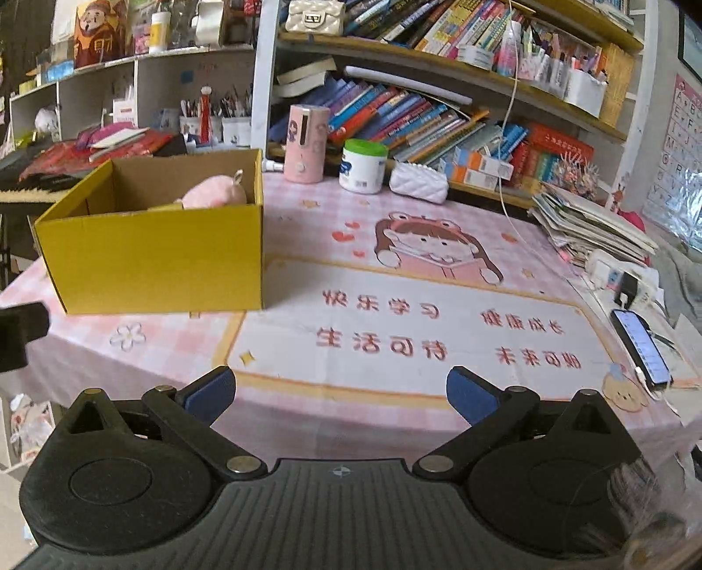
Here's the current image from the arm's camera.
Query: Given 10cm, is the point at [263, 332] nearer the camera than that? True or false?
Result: False.
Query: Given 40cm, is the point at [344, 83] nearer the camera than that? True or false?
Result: False.
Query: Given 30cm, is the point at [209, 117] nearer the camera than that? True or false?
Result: False.
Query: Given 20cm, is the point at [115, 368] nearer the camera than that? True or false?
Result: False.
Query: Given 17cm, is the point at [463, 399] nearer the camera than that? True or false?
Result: True.
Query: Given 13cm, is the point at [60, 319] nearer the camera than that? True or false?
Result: False.
